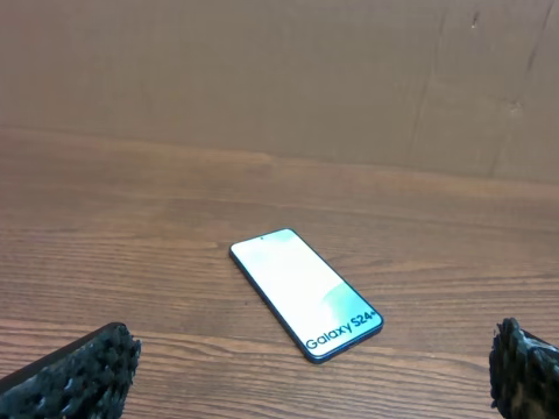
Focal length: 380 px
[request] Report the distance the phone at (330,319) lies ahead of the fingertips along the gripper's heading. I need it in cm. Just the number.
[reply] 17.0
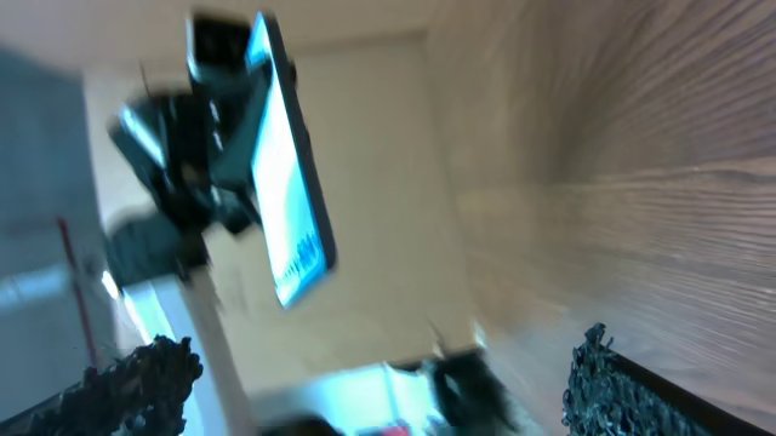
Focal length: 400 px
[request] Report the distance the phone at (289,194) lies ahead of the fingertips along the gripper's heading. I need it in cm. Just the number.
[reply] 11.6
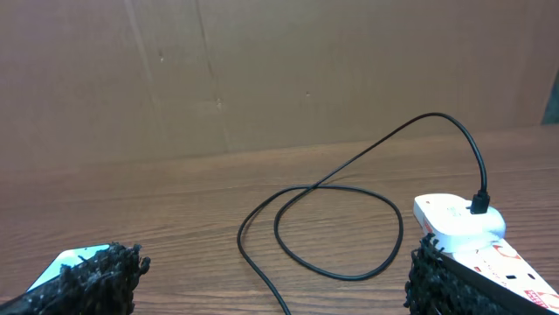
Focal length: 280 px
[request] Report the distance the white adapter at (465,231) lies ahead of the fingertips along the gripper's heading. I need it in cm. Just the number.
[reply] 15.1
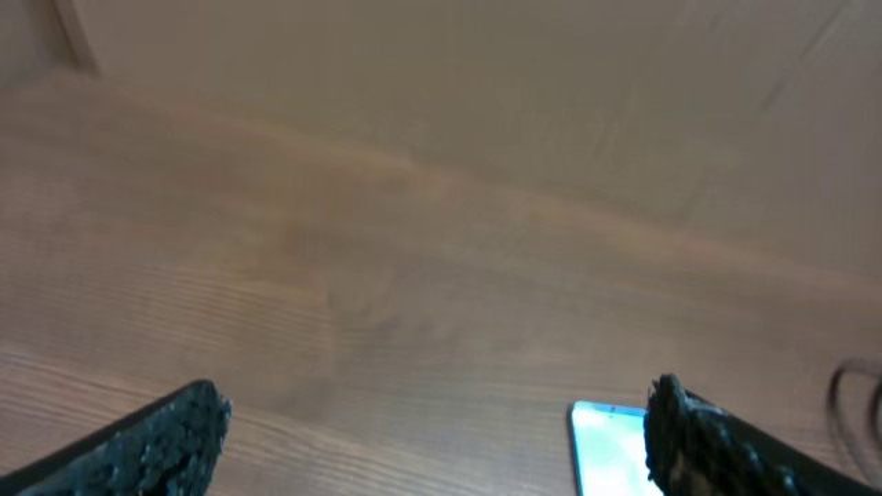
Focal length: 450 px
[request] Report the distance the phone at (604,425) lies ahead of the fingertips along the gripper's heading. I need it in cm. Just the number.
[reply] 20.3
